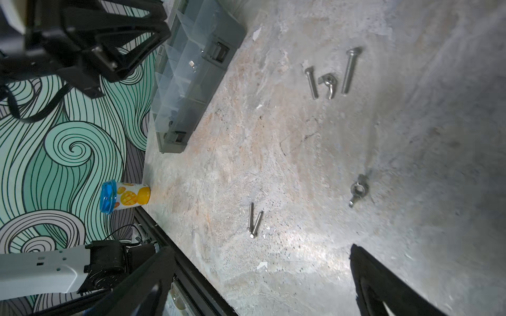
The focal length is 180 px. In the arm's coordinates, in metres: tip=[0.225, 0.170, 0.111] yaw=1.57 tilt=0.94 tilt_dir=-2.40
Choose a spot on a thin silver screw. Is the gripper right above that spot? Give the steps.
Thin silver screw: at (250, 217)
Spot straight below the gripper: (334, 227)
Offset right in the picture ≈ -0.114 m
Offset up in the picture ≈ -0.003 m
Picture right, in the arm's axes = (cos(yaw), sin(yaw)) = (cos(1.57), sin(1.57)) = (0.001, 1.000)
Picture up, in the arm's axes = (-sin(yaw), cos(yaw)) = (-1.000, 0.001)
Move = offset right × picture right + offset up × picture up = -0.114 × (0.001, 1.000) + (-0.003) × (-1.000, 0.001) = (0.003, -0.114) m
Target = tip + move = (0.225, 0.170) + (0.003, -0.114) = (0.228, 0.056) m
Distance to move = √(0.003² + (-0.114)²) = 0.114 m
Lined up (within 0.02 m)? 0.114 ≥ 0.02, so no
